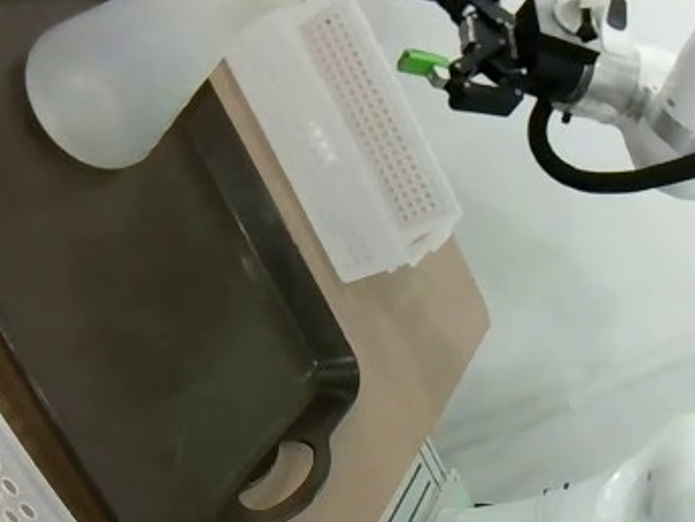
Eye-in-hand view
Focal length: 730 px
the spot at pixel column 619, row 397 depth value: 65.0 inches
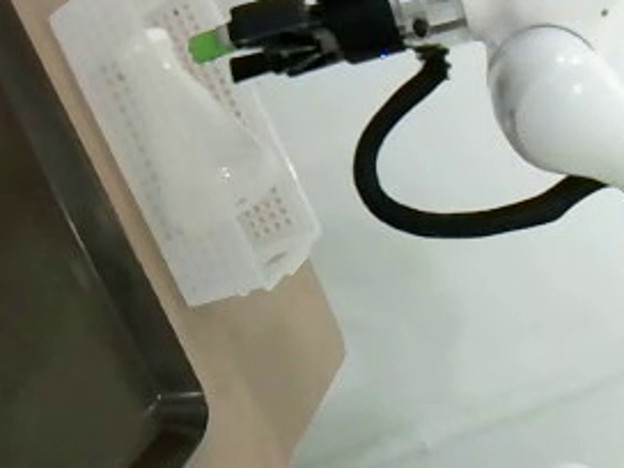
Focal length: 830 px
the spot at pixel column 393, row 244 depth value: 65.9 inches
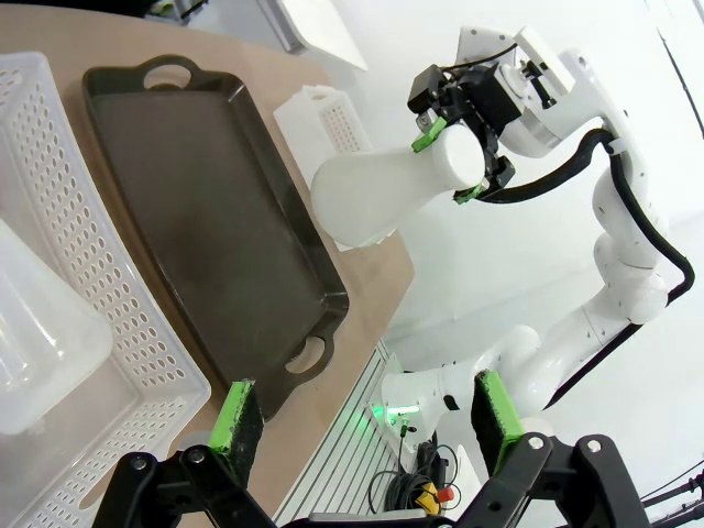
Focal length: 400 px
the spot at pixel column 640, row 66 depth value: 42.4 inches
